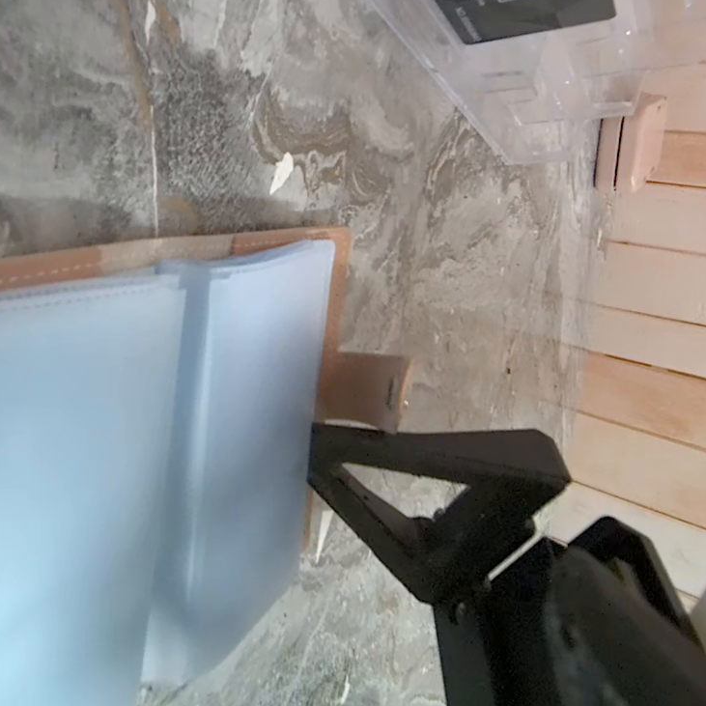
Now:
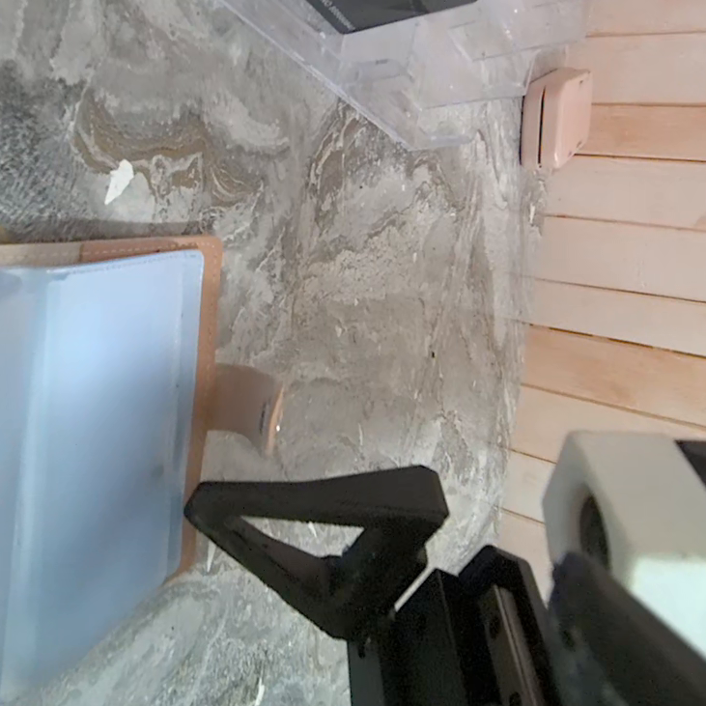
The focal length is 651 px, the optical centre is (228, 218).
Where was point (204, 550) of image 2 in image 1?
[315, 540]
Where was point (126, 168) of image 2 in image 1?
[288, 161]
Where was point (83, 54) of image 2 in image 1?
[266, 48]
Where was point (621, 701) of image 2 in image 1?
on the gripper
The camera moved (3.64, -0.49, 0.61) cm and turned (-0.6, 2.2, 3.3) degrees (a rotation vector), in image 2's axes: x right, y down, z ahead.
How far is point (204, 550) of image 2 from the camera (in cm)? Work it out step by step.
Match in image 1: (315, 540)
Lens distortion: small, but non-square pixels can throw off triangulation
Depth ~ 22.4 cm
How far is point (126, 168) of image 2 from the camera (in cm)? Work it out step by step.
Match in image 1: (288, 161)
Lens distortion: small
With the camera's turn undone = (288, 161) rotated by (0.6, -2.2, -3.3) degrees = (259, 152)
Shift in x = 259 - 126 = 133 px
Pixels from centre = 259 - 228 = 31 px
Depth = (focal length * move right - pixels from centre * move ahead) / shift = (651 * 3.64 - 31 * 0.61) / 133 = (2369.64 - 18.91) / 133 = 2350.73 / 133 = 17.7 cm
